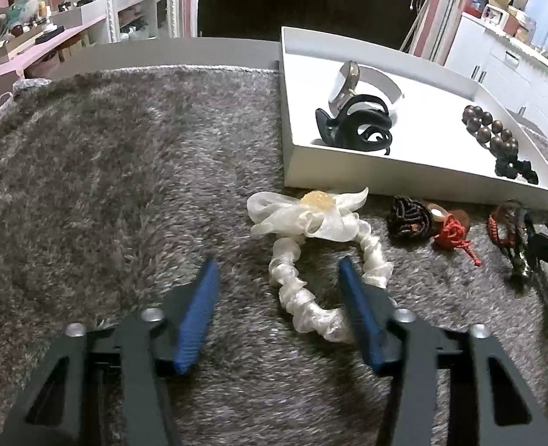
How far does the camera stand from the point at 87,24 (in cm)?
80.1

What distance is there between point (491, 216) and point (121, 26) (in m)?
2.034

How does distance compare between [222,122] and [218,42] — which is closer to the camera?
[222,122]

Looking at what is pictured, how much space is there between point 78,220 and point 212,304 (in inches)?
3.86

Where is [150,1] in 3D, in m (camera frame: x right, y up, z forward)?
(-0.944, 1.607, 1.368)

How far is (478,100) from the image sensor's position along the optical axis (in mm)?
309

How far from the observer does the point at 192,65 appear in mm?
245

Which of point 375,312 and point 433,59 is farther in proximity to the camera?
point 433,59

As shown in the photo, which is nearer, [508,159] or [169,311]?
[169,311]

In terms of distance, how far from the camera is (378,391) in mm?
101

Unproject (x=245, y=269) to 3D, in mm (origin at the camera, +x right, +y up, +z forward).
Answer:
(-14, -22, 131)

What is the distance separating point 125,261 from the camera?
0.400 ft

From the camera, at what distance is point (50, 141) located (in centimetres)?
16.1

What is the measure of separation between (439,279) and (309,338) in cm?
8.6

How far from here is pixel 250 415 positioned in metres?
0.092

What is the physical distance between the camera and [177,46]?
0.296m

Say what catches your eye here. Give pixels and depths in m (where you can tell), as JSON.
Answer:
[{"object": "cream scrunchie", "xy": [321, 262], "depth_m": 0.137}, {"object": "shaggy grey rug", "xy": [100, 179], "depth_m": 0.148}, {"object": "red knot charm", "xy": [453, 234], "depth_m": 0.143}, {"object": "pink shelf", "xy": [35, 50]}, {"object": "white tray", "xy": [418, 173], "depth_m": 0.148}]

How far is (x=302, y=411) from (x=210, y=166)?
145mm
